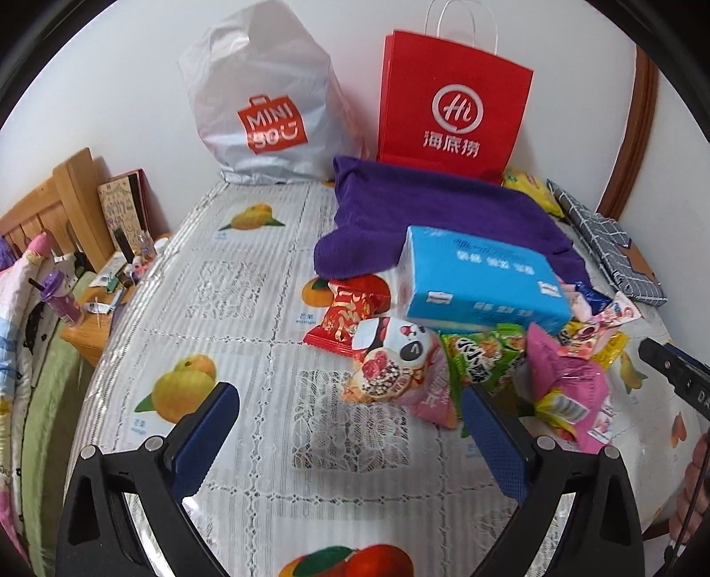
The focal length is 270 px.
I want the one farther from the camera, the point at column 337, row 406 or the point at column 462, row 103.
[A] the point at column 462, row 103
[B] the point at column 337, row 406
A
Estimate the real-world distance between the point at column 337, row 406 and the point at column 238, row 327.
[A] 58 mm
[B] 109 mm
[C] 31 mm
[D] 206 mm
B
Give me the range from the camera to the point at column 426, row 433.
[A] 116 mm
[B] 169 mm
B
